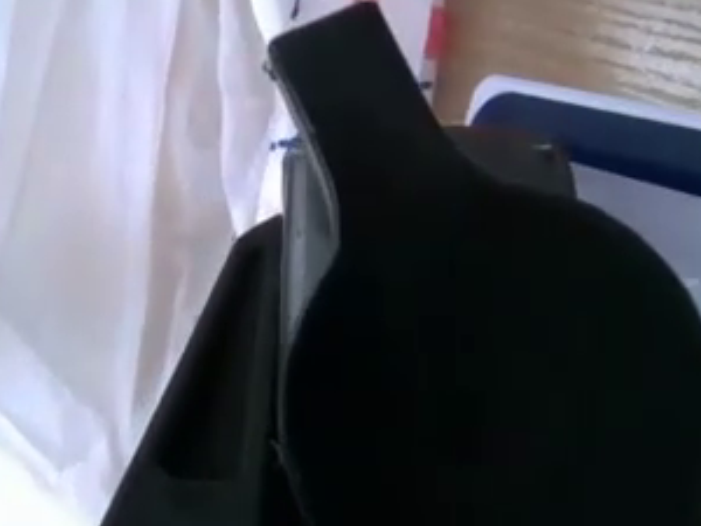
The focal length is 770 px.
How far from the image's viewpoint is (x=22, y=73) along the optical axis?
1.006ft

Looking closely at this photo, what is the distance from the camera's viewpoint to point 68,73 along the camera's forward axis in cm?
31.4

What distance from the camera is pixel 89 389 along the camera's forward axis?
0.332m

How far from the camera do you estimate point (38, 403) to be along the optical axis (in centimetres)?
32.0

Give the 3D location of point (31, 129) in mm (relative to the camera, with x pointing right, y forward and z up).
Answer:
(-132, 311, 55)

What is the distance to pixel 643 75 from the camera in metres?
0.217

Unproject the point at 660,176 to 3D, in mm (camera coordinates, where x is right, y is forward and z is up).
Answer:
(58, 144, 16)

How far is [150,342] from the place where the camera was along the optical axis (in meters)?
0.327

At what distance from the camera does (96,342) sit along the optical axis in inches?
12.97

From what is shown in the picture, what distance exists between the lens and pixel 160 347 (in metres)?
0.325

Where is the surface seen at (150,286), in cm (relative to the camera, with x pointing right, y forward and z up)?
(-8.7, 32.6, -1.0)

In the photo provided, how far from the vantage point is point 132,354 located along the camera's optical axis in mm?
329

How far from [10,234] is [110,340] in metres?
0.061
